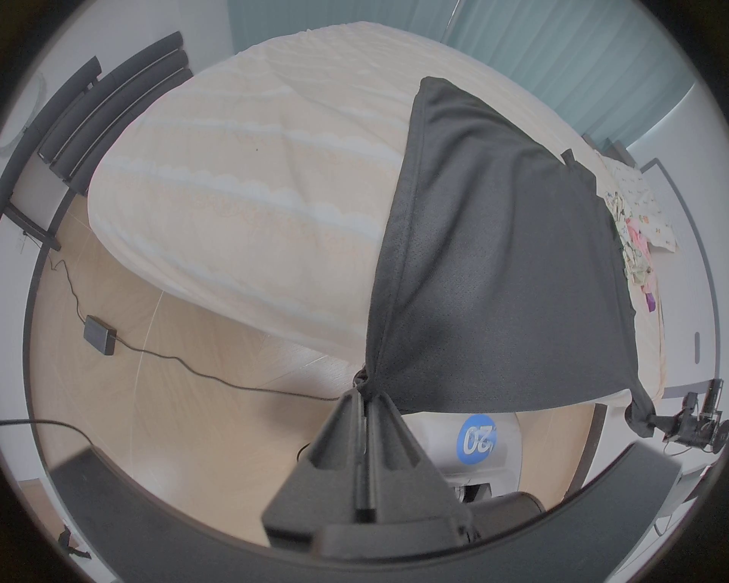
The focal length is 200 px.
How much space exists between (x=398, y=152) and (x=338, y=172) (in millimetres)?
61

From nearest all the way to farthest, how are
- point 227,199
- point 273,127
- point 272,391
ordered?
point 227,199 → point 273,127 → point 272,391

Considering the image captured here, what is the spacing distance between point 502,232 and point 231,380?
648 mm

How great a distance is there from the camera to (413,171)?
0.487 ft

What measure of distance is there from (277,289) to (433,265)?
0.115 metres

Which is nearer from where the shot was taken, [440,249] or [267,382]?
[440,249]

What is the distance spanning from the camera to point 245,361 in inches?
18.59

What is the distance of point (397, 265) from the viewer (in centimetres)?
12.7

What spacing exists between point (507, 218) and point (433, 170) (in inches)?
3.59

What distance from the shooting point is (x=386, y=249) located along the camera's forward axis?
0.130 meters

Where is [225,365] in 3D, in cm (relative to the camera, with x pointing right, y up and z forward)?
(-38.5, -20.5, 46.0)

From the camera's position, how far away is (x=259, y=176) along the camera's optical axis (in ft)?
0.430

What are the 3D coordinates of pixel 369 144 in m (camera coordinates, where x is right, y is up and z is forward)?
(0.005, 0.134, 0.153)

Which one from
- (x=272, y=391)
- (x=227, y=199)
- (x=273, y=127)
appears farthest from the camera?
(x=272, y=391)

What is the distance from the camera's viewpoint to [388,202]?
0.142 meters

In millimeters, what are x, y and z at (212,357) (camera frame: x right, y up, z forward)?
(-430, -187, 460)

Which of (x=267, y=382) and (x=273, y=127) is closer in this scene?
(x=273, y=127)

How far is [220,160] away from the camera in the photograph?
0.129 m

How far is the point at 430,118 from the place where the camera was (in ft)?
0.599

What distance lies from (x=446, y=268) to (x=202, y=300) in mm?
237

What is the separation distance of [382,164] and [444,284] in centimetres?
11.2

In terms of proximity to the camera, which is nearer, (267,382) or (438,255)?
(438,255)

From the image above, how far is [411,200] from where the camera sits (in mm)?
141
